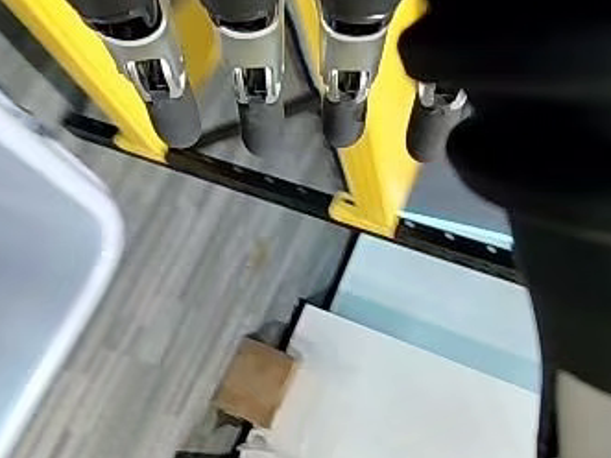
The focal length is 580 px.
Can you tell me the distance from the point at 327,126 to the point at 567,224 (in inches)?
5.43

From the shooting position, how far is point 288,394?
1591 mm

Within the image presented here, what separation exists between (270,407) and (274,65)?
1366mm

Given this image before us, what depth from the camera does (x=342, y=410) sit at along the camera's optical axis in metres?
1.566

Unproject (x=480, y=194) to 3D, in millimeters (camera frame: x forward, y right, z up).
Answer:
(67, 20, 4)

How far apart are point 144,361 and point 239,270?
0.315 m

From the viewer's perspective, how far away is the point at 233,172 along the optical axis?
27.57 inches

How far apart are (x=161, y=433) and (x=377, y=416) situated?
2.007ft

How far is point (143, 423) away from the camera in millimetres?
1154

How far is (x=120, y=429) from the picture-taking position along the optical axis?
1.091m

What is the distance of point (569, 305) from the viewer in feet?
0.202

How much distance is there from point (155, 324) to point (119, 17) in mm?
1045

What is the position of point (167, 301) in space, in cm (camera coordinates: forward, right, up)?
(110.9, -27.0, -14.3)

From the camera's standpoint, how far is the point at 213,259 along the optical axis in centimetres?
121.4

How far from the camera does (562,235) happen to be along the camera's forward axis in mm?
58

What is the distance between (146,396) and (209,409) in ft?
0.933

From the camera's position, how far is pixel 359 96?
16.9 centimetres

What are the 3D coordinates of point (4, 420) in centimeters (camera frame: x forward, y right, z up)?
(34.9, -18.7, -11.9)
